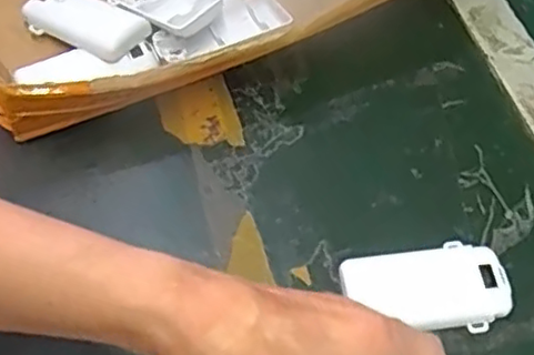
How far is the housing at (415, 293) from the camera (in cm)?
40.1
